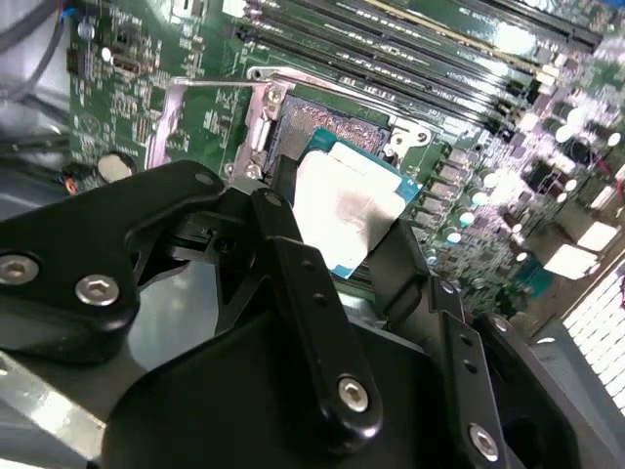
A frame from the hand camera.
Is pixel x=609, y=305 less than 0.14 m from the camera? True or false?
false
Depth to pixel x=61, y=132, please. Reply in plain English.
Pixel x=61, y=132 sits about 0.241 m away.
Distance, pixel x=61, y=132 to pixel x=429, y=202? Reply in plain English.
The distance is about 0.231 m.
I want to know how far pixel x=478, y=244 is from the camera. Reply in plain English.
0.246 m.
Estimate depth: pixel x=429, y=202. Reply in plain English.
Approximately 0.225 m.
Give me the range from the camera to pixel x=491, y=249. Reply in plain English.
Roughly 0.248 m from the viewpoint.
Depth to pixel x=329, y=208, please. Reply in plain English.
Somewhere near 0.153 m.
